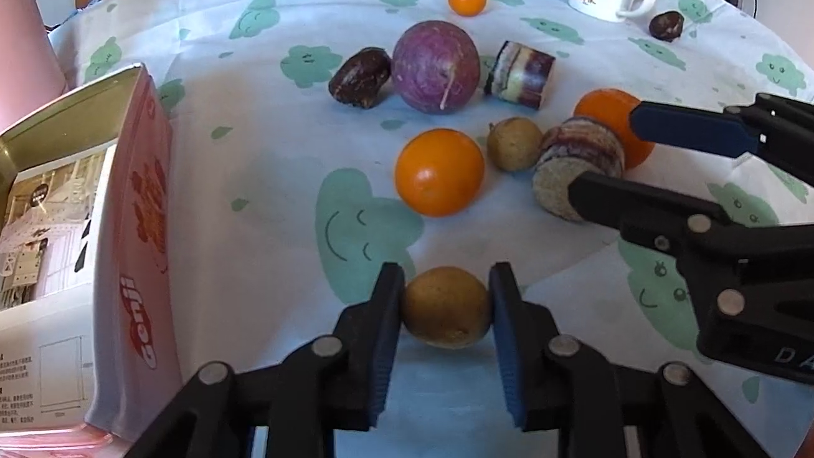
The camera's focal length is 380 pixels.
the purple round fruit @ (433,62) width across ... 4.5 cm
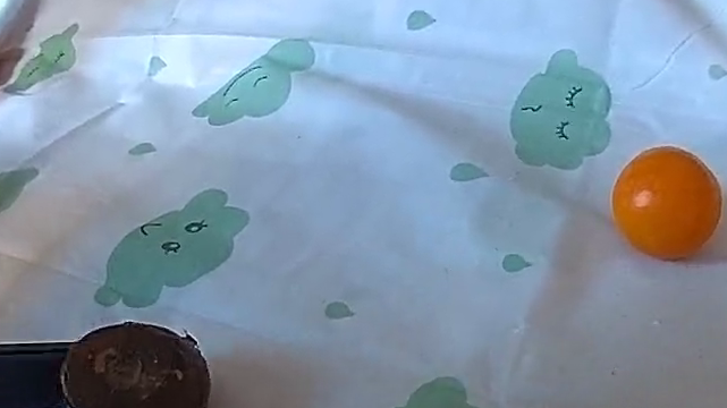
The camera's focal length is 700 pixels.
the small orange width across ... 3.6 cm
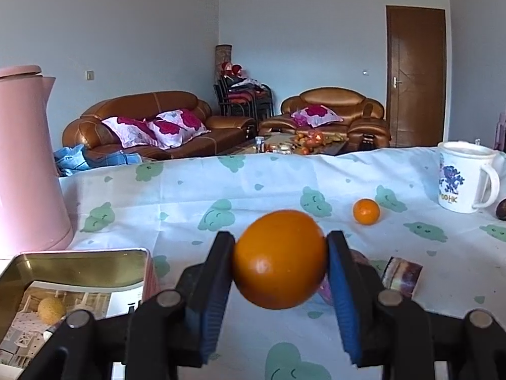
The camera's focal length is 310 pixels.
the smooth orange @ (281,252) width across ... 3.4 cm
